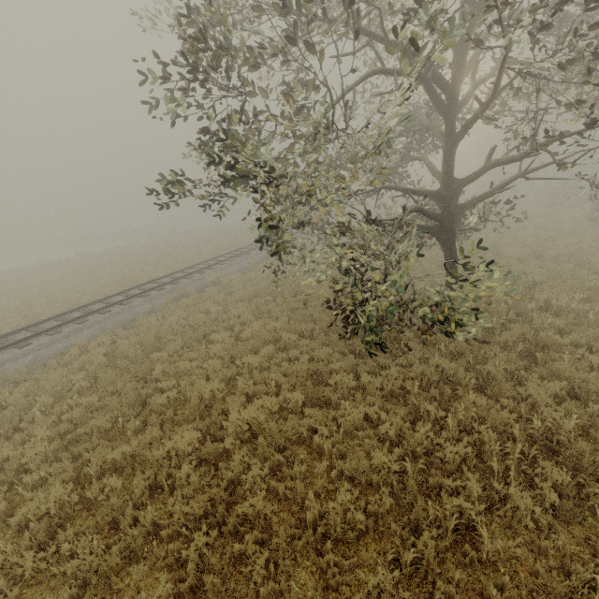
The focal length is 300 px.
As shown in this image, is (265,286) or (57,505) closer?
(57,505)

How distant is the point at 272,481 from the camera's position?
5344mm

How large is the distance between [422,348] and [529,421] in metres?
3.29

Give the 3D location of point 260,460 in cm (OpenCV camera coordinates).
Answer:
(-75, 310, 579)

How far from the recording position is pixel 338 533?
4531 mm

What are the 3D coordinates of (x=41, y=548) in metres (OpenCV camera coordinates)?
(-4.19, 4.06, 4.87)

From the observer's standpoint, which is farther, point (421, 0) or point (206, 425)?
point (206, 425)

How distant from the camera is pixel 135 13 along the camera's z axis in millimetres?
6422

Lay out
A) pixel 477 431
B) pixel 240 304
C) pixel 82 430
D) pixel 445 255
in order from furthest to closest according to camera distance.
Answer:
pixel 240 304 > pixel 445 255 > pixel 82 430 > pixel 477 431

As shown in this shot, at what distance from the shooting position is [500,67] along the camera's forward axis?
19.3ft

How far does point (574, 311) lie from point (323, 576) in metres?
10.3

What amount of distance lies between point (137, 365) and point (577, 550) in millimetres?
10627

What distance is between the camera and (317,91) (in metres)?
6.98

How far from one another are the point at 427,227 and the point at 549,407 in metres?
5.84

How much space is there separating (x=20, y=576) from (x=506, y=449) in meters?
7.86

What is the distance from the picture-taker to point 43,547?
4.88m

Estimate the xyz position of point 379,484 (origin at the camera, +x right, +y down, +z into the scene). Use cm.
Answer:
(138, 320, 518)

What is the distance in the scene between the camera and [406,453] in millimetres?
5613

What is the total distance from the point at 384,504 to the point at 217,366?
5659 mm

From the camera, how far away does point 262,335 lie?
11016 mm

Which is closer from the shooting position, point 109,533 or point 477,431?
point 109,533

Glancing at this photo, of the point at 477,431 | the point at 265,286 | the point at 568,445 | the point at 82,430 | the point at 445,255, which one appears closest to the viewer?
the point at 568,445

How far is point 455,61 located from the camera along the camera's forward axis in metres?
8.00
